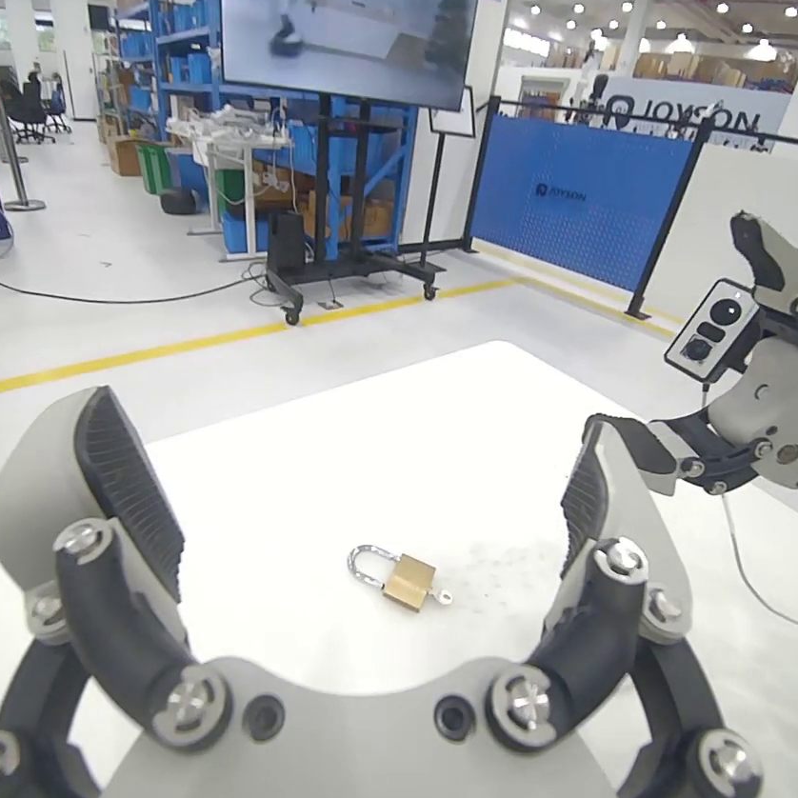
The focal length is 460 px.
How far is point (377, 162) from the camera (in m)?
3.013
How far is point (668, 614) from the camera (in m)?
0.077
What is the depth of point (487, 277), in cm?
342.2
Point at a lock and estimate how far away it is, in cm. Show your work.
Location: (409, 583)
Edge pixels: (351, 552), (450, 602)
Span in pixels = √((450 - 351)² + (602 - 552)²) = 111 px
Actual span ≈ 9.9 cm
Distance = focal length × actual span / span in pixels = 460 × 9.9 / 111 = 41.0 cm
